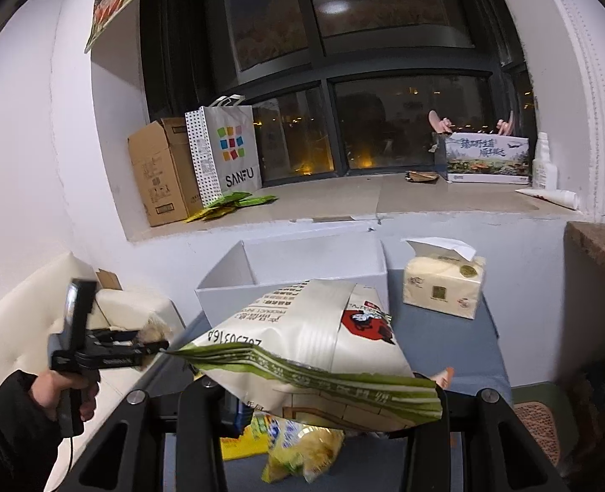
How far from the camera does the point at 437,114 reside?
81.5 cm

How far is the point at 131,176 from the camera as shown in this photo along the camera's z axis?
852mm

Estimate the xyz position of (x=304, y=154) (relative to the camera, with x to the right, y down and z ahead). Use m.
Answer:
(0.007, -0.398, 1.084)

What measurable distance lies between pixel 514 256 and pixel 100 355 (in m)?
0.736

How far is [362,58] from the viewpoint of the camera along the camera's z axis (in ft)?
2.599

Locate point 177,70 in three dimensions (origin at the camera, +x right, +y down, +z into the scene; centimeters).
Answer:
(-65.9, -93.2, 101.7)

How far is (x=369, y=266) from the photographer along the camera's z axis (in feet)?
1.712

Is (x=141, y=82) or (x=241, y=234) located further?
(x=141, y=82)

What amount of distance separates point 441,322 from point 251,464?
345 millimetres

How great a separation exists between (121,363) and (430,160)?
109.3 centimetres

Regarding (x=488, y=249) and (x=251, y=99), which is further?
(x=251, y=99)

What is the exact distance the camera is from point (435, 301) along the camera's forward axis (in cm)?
37.8

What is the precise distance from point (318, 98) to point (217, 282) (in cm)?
87.4

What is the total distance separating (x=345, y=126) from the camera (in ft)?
3.183

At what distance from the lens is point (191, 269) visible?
0.769 metres

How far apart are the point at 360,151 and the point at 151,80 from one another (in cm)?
107.0

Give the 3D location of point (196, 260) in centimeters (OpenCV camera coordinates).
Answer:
(-32.4, 4.1, 74.5)

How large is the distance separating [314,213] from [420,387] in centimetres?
55.4

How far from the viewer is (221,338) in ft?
0.254

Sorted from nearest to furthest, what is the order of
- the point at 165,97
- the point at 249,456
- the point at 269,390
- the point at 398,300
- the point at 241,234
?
the point at 269,390 < the point at 249,456 < the point at 398,300 < the point at 241,234 < the point at 165,97

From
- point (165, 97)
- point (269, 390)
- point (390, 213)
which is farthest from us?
point (165, 97)

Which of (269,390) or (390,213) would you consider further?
(390,213)

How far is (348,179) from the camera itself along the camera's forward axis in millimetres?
942
